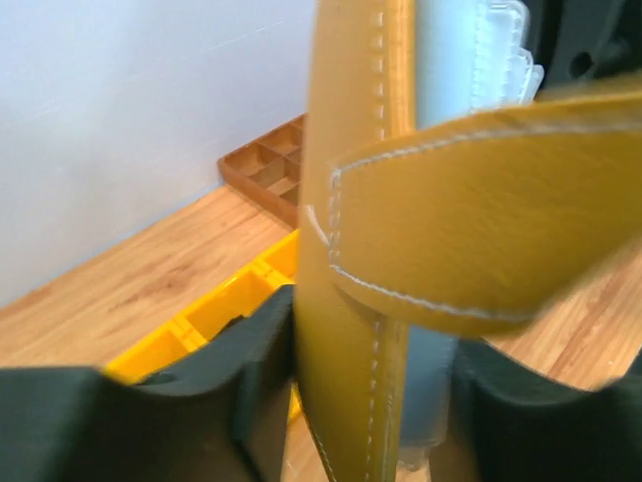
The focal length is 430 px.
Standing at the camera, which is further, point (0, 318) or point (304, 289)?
point (0, 318)

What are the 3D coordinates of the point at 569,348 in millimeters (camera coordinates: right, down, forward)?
(313, 136, 514)

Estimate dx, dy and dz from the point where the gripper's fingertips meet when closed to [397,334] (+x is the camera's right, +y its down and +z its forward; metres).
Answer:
(0.002, 0.000, -0.059)

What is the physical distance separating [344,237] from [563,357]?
52.9cm

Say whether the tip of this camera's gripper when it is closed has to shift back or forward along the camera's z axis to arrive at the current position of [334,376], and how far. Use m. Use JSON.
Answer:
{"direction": "back", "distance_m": 0.046}

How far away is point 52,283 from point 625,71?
0.783 metres

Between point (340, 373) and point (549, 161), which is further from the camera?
point (340, 373)

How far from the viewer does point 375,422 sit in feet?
0.310

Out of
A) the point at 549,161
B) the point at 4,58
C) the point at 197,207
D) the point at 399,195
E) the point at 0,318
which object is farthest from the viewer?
the point at 197,207

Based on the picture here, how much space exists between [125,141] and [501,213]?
72.8 cm

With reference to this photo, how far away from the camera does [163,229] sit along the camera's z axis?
0.774 metres

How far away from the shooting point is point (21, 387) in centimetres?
3.7

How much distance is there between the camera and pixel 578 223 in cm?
5.9

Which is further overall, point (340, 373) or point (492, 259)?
point (340, 373)

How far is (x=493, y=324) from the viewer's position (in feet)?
0.231

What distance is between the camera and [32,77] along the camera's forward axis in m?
0.586

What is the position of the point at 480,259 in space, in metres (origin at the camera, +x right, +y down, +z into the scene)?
(0.026, 0.003, 0.069)

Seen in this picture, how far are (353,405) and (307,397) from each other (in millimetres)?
19

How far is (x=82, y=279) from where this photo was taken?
2.321 ft

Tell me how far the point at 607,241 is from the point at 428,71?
0.048 metres

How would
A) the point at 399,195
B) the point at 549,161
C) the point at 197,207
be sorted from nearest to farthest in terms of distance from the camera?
the point at 549,161, the point at 399,195, the point at 197,207

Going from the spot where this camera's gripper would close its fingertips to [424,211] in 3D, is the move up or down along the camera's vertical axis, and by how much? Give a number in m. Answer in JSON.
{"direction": "up", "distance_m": 0.025}

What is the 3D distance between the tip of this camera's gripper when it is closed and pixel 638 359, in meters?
0.525

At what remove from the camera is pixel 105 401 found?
0.116 feet

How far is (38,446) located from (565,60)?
0.172 meters

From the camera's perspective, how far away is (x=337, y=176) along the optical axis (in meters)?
0.095

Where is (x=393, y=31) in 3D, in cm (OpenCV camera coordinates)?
(1.4, -4.0, 8.3)
